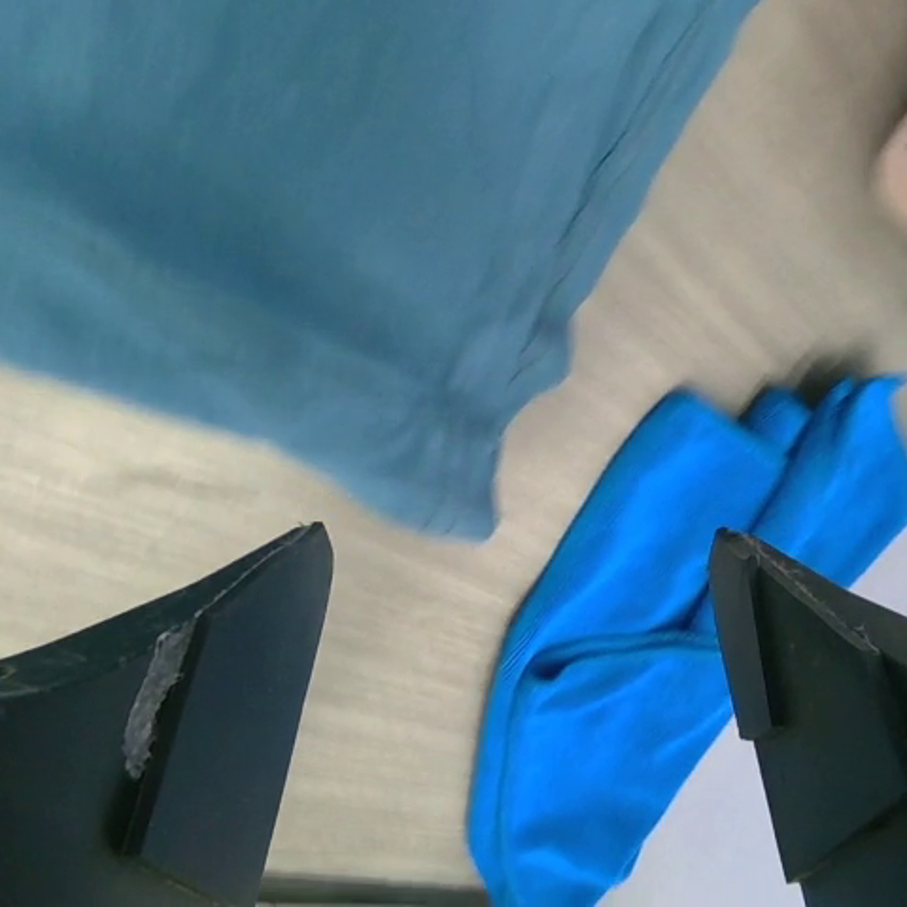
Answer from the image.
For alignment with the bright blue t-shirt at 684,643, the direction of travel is right.
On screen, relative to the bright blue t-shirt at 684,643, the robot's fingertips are higher.
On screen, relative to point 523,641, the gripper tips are higher.
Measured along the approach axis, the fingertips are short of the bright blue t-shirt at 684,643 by 6cm.
